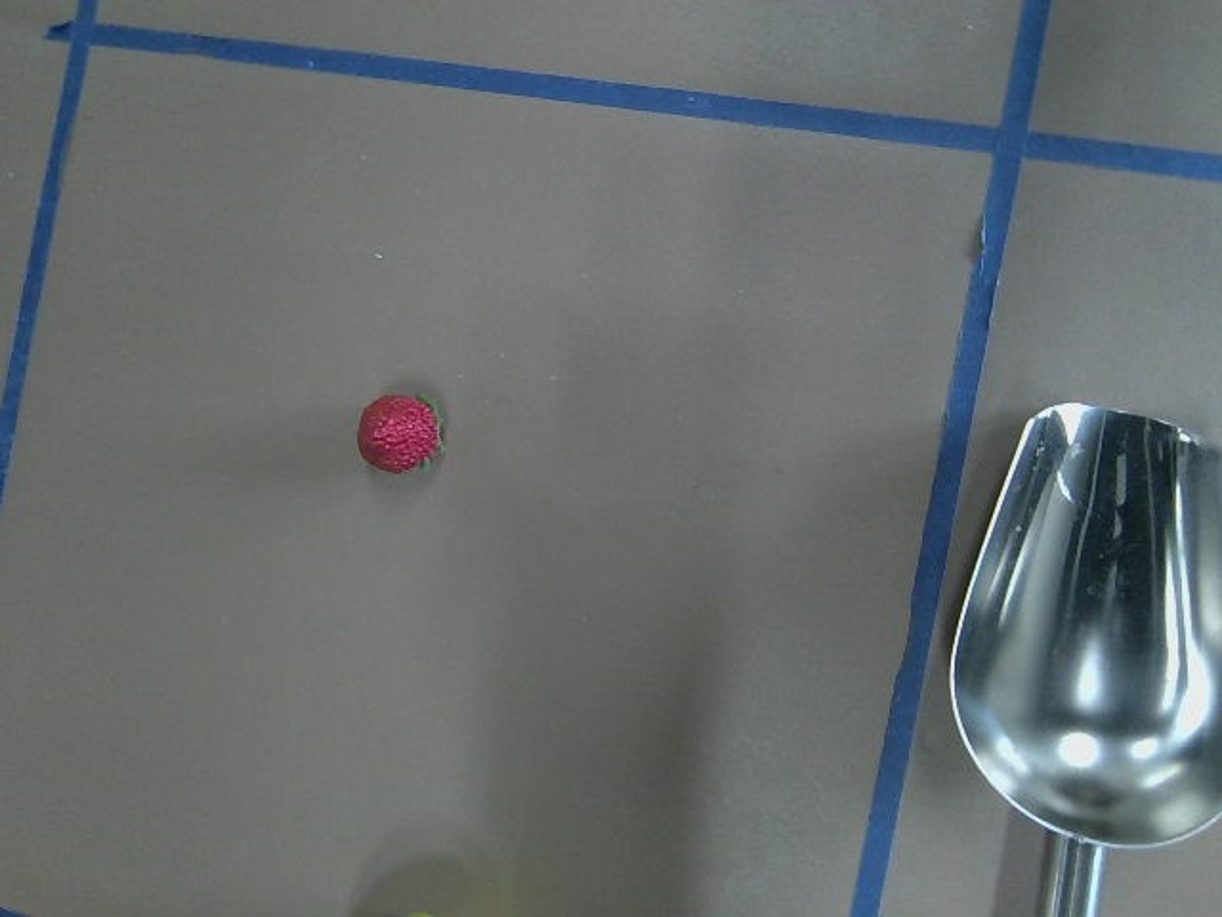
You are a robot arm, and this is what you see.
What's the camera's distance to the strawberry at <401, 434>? It's roughly 34.2 centimetres from the lens.
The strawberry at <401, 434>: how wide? My estimate is 3.2 centimetres.
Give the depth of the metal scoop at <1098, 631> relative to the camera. It's about 30.2 centimetres away.
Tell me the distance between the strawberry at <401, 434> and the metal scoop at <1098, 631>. Around 26.0 centimetres.
